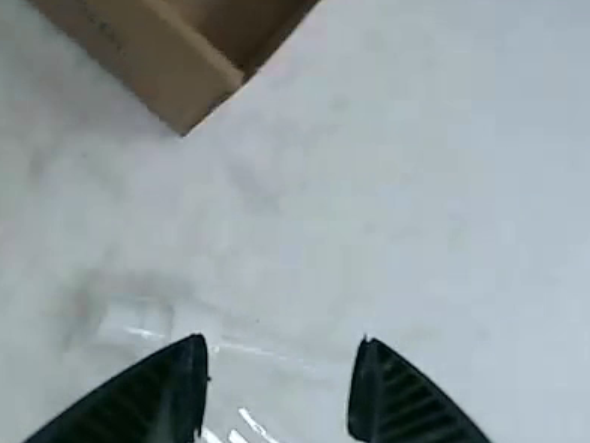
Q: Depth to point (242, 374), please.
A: 24.6 cm
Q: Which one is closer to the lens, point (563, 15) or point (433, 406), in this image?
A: Point (433, 406)
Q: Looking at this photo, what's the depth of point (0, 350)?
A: 20.6 cm
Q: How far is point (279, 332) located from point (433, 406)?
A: 15.1 cm
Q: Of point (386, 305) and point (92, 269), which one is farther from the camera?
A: Point (386, 305)
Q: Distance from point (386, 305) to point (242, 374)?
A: 7.3 cm
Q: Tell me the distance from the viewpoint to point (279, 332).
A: 25.8 cm
